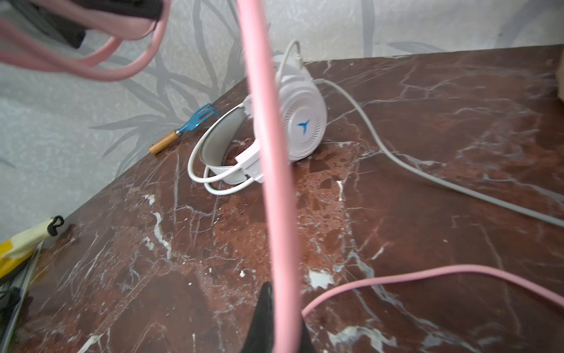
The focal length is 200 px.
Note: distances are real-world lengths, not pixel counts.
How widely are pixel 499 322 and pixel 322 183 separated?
0.520 ft

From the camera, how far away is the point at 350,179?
0.731 ft

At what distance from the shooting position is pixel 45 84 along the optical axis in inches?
17.14

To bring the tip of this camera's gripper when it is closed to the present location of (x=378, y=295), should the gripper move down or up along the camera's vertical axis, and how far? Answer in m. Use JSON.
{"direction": "down", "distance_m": 0.031}

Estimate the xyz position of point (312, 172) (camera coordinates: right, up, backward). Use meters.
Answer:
(0.047, 0.006, -0.253)

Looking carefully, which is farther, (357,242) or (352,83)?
(352,83)

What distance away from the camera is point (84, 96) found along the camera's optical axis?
479 mm

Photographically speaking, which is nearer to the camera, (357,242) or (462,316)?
(462,316)

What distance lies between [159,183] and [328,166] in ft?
1.100

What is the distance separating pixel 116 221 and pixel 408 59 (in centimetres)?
58.2

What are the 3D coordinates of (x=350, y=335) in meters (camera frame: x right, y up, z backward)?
(0.053, -0.103, -0.139)

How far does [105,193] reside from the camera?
47.5cm

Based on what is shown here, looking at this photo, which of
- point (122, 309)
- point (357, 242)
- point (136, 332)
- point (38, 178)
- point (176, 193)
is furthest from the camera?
point (38, 178)

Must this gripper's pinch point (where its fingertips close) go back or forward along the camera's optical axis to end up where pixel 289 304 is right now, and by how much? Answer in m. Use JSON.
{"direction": "back", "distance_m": 0.019}

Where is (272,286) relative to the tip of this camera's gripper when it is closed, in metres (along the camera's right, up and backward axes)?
(0.000, 0.008, 0.011)

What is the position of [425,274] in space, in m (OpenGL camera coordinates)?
(0.109, -0.066, -0.144)

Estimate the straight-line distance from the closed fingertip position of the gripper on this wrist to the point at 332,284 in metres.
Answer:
0.090

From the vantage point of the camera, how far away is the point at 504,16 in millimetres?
272

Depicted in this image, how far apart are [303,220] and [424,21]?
383 millimetres

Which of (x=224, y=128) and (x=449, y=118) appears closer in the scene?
(x=449, y=118)

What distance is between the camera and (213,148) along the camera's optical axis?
340 millimetres

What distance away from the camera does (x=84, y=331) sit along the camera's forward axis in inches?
9.17

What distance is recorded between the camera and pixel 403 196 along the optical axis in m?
0.187

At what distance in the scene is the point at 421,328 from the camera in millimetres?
127

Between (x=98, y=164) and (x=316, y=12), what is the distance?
66.0cm

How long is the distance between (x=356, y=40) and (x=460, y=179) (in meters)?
0.380

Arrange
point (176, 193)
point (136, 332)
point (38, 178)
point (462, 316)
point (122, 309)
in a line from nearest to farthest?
point (462, 316) → point (136, 332) → point (122, 309) → point (176, 193) → point (38, 178)
